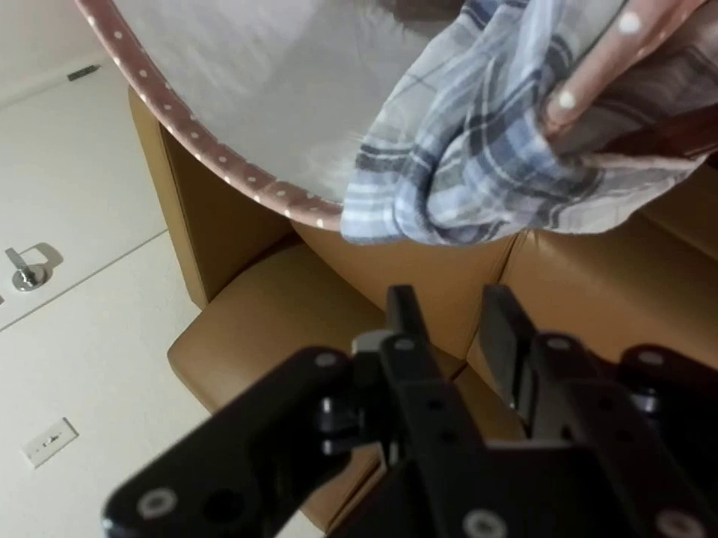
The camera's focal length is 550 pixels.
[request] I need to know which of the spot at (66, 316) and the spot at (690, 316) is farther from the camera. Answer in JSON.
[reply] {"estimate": "spot at (66, 316)"}
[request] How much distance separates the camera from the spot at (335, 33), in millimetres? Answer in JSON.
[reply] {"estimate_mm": 392}
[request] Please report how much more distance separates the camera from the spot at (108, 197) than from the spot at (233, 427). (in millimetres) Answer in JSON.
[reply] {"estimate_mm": 1760}
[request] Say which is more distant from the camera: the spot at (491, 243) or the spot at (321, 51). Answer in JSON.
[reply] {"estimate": "spot at (491, 243)"}
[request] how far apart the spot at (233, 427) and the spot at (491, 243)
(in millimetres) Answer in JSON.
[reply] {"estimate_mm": 850}
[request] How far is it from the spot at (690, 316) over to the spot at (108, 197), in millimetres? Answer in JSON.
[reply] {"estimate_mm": 1739}
